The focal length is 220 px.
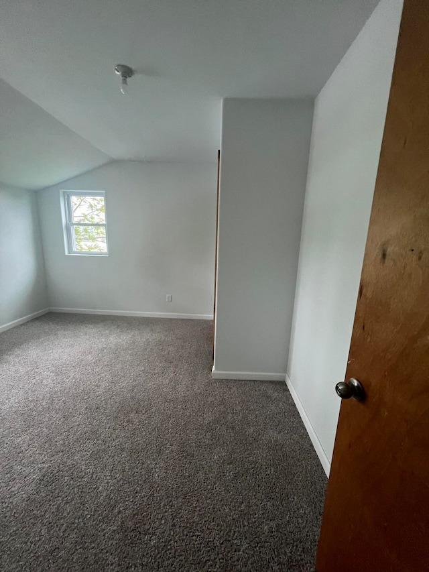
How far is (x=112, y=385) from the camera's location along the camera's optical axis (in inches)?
81.0

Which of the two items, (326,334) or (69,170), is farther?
(69,170)

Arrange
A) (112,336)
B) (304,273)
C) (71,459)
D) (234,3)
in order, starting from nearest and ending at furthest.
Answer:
(234,3), (71,459), (304,273), (112,336)

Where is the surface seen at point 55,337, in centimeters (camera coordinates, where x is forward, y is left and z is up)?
(297, 214, -69)

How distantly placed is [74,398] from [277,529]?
1714 mm

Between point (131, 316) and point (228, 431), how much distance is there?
2762 millimetres

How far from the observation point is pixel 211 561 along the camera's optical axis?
946 mm

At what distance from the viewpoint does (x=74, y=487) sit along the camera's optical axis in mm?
1212

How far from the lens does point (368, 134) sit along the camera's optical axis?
106 centimetres

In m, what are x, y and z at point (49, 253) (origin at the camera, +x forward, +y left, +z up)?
(3.74, 2.79, 0.55)

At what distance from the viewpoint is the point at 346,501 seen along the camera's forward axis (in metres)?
0.70

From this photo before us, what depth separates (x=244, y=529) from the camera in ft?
3.46

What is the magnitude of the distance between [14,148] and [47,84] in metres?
1.13

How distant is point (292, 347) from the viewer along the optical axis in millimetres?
2031

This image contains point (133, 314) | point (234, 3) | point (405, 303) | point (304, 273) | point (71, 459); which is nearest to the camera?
point (405, 303)

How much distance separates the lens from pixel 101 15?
42.4 inches

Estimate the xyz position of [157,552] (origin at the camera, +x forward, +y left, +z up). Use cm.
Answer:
(97, 25, -117)

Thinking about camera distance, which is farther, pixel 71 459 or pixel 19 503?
pixel 71 459

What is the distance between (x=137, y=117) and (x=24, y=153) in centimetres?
146

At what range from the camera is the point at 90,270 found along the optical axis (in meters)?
3.75

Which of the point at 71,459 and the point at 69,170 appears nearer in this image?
the point at 71,459

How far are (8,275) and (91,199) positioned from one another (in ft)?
5.41

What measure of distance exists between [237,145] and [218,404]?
7.04ft
